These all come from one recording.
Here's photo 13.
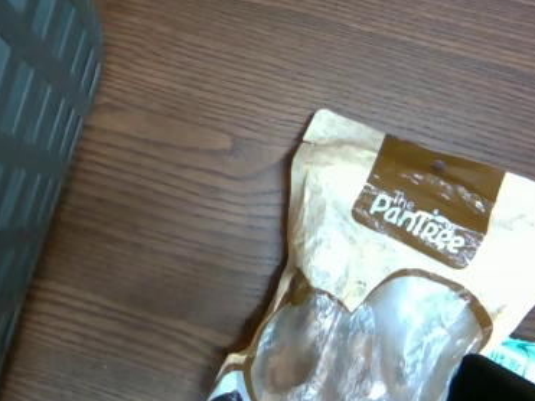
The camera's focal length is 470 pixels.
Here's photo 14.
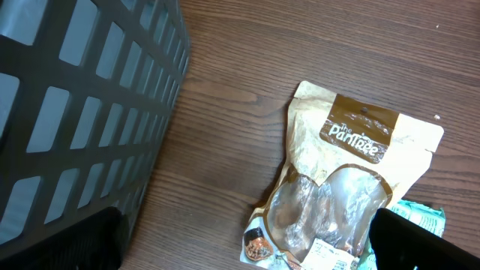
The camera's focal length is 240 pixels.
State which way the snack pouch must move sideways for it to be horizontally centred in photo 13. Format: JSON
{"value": "left"}
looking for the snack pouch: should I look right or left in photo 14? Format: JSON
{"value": "right"}
